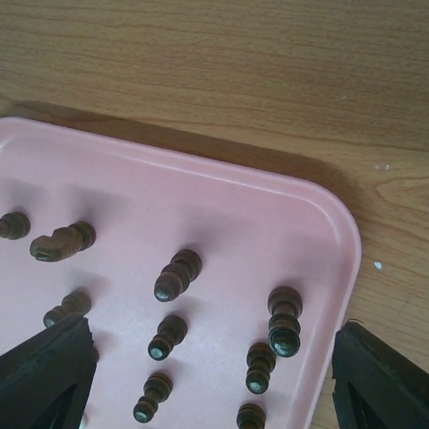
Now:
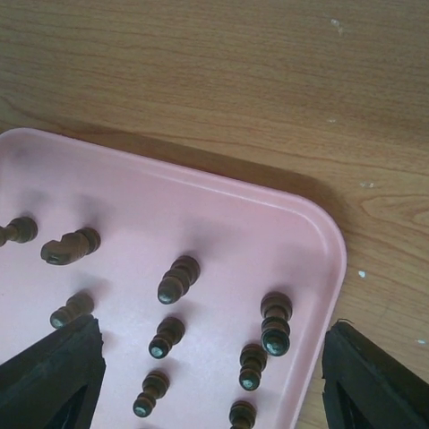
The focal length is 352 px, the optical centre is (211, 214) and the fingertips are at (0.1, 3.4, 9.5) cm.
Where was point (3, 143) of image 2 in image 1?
out of view
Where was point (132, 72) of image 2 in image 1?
[123, 52]
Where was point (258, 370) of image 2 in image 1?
[266, 371]
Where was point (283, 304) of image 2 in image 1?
[292, 299]
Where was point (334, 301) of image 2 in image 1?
[348, 295]
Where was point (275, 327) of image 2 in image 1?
[284, 324]
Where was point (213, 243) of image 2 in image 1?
[216, 235]
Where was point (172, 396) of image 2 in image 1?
[175, 399]
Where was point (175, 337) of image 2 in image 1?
[176, 337]
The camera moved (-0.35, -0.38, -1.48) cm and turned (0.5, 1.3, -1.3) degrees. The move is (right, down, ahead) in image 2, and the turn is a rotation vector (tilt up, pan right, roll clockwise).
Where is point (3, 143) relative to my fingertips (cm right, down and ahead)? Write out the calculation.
In image 1: out of view, so can't triangulate
Depth by eye ≈ 20.9 cm
Right of the camera ≈ -12.5 cm
Down from the camera ≈ -4.2 cm
Offset = (right, down, depth) - fingertips = (-12.5, -4.2, 20.9) - (0.1, 3.4, 9.5) = (-12.6, -7.6, 11.4) cm
Between the fingers? no
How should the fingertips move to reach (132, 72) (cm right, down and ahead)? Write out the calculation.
In image 1: (123, 52)
Lens distortion: small
With the camera's turn undone = (123, 52) rotated by (-0.5, -1.3, 1.3) degrees = (119, 53)
Parallax in y = 53 - 72 = -19 px
Pixels from centre = 53 - 214 = -161 px
Depth = (focal length * move down - pixels from centre * move ahead) / parallax = (352 * (-0.38) - (-161) * (-1.48)) / (-19) = (-133.76 - 238.28) / (-19) = -372.04 / (-19) = 19.6 cm
Right of the camera = (x - centre x) * depth / focal length = (132 - 211) * 19.6 / 352 = -4.4 cm
Down from the camera = (y - centre y) * depth / focal length = (72 - 214) * 19.6 / 352 = -7.9 cm
Offset = (right, down, depth) - fingertips = (-4.4, -7.9, 19.6) - (0.1, 3.4, 9.5) = (-4.5, -11.3, 10.1) cm
Between the fingers? no
